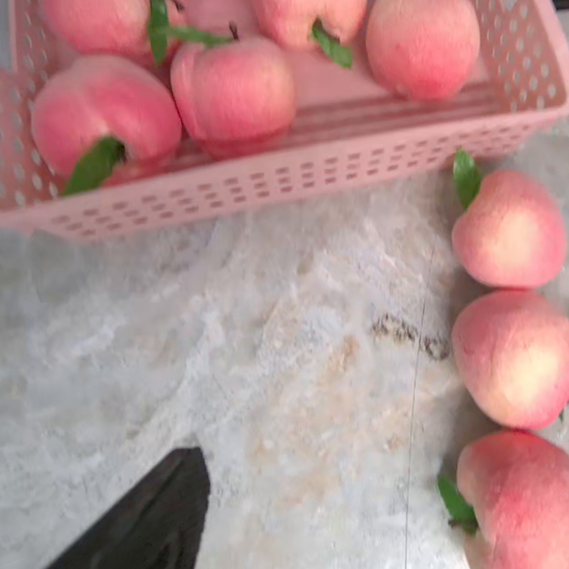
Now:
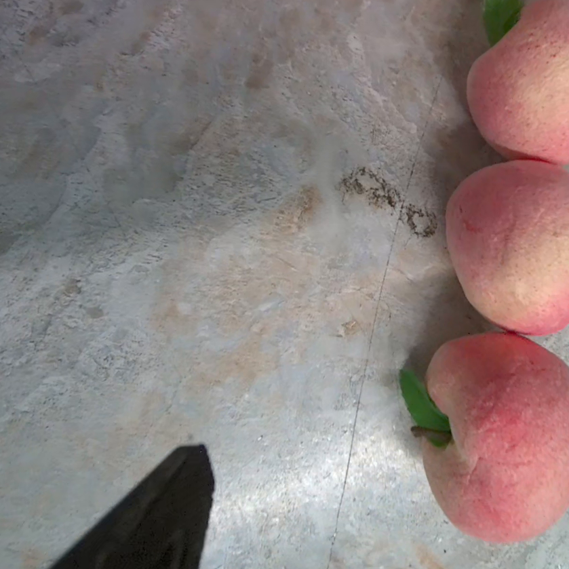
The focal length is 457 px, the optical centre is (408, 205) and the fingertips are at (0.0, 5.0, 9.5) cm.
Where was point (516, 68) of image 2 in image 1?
[478, 230]
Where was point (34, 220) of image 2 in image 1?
[166, 394]
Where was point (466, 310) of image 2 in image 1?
[483, 416]
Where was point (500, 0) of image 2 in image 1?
[465, 178]
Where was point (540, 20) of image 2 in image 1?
[489, 195]
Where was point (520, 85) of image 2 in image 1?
[483, 241]
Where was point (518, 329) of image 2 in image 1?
[518, 426]
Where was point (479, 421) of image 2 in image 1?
[492, 504]
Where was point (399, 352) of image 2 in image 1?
[435, 459]
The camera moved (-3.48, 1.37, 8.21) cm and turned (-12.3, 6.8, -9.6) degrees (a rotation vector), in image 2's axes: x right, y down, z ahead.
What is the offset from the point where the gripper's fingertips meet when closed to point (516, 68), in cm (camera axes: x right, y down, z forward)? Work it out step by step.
In image 1: (478, 230)
Lens distortion: small
With the camera's turn undone = (478, 230) rotated by (12.3, -6.8, 9.6) degrees = (427, 139)
Disparity in x = 427 - 516 = -89 px
Pixels from centre = 427 - 408 = 19 px
Depth = (focal length * move right - pixels from centre * move ahead) / disparity = (457 * (-3.48) - 19 * 8.21) / (-89) = (-1590.36 - 155.99) / (-89) = -1746.35 / (-89) = 19.6 cm
Right of the camera ~ 4.7 cm
Down from the camera ~ -5.6 cm
Offset = (right, down, depth) - fingertips = (4.7, -5.6, 19.6) - (0.0, 5.0, 9.5) = (4.7, -10.6, 10.1) cm
Between the fingers? no
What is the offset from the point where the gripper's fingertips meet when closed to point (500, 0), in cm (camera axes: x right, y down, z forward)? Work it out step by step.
In image 1: (465, 178)
Lens distortion: small, but non-square pixels can throw off triangulation
Depth ~ 23.0 cm
Right of the camera ~ 4.6 cm
Down from the camera ~ -9.7 cm
Offset = (right, down, depth) - fingertips = (4.6, -9.7, 23.0) - (0.0, 5.0, 9.5) = (4.6, -14.7, 13.5) cm
Between the fingers? no
